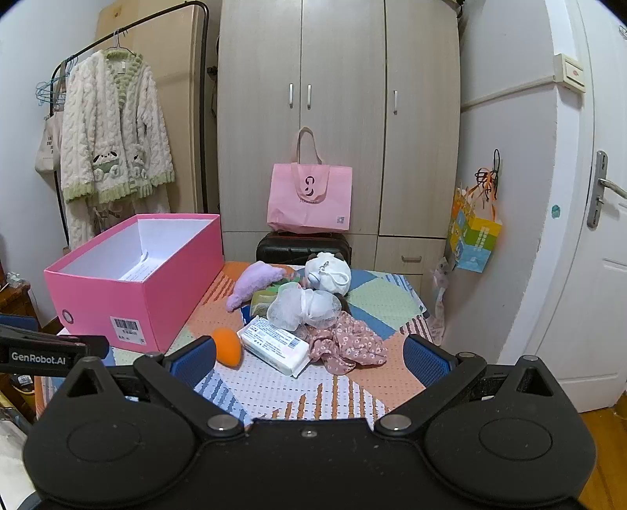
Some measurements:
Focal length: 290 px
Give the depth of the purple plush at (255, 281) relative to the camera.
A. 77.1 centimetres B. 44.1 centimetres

B.

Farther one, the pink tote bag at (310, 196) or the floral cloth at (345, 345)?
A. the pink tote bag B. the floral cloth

A.

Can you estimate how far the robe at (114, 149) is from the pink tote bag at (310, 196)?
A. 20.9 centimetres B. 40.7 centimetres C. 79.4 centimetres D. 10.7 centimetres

C.

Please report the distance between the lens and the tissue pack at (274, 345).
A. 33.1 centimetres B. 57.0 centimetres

A.

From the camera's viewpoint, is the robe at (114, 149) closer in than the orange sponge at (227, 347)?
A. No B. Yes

A.

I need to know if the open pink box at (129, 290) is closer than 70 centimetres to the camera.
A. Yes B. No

A.

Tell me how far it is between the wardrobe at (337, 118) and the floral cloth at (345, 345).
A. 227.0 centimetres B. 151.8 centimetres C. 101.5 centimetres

C.

